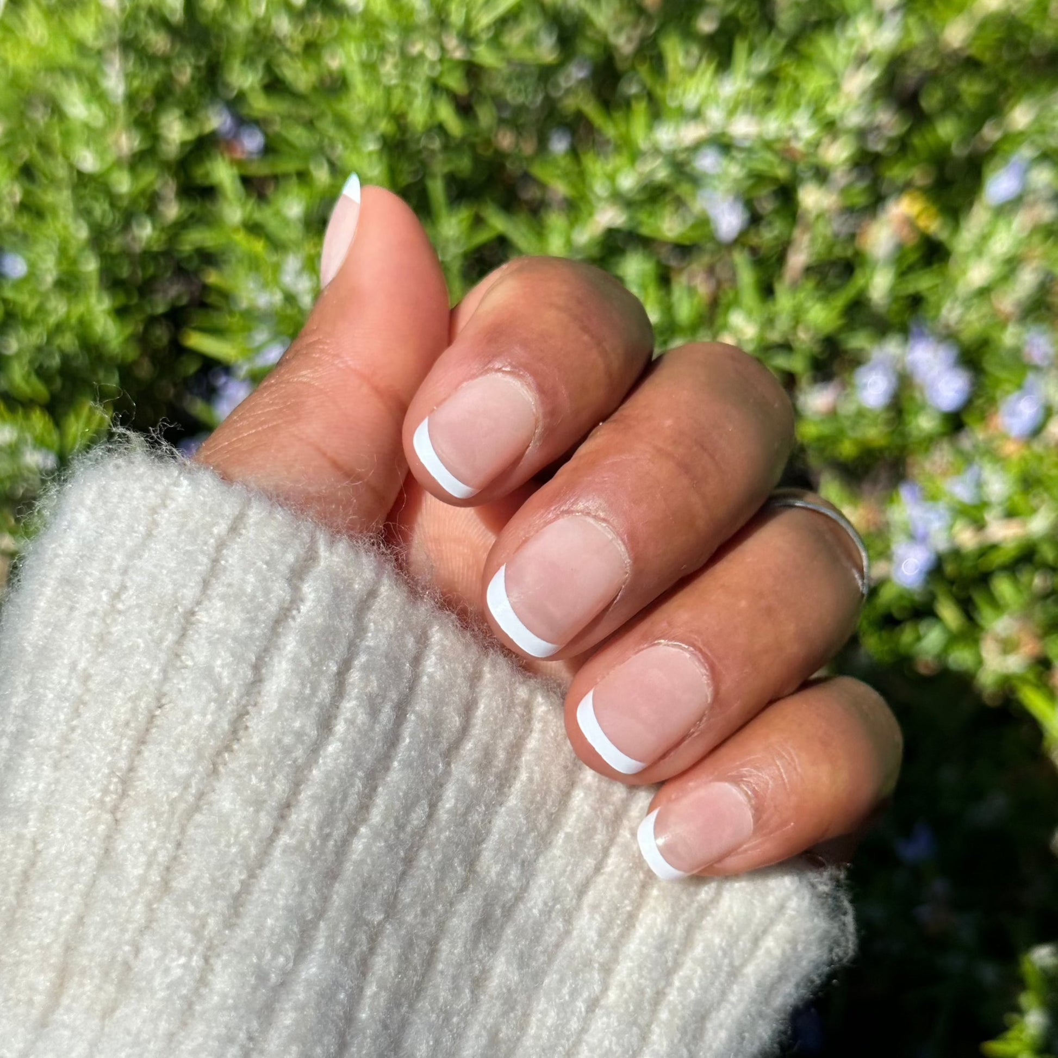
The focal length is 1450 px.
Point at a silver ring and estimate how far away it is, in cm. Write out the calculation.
Pixel: (834, 516)
Opposite edges: (776, 489), (870, 566)
Size in the image = √((870 − 776)² + (566 − 489)²) = 122 px
True size ≈ 1.2 cm
Distance = focal length × true size ÷ size in the image = 1450 × 1.2 ÷ 122 = 14.3 cm
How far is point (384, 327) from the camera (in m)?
0.136
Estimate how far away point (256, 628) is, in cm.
11.5
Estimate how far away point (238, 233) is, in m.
0.188
